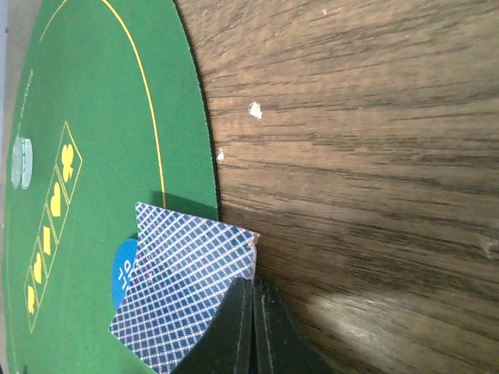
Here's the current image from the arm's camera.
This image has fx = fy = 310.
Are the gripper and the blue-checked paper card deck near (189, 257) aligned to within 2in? Yes.
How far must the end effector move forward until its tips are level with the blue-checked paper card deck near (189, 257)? 2.1cm.
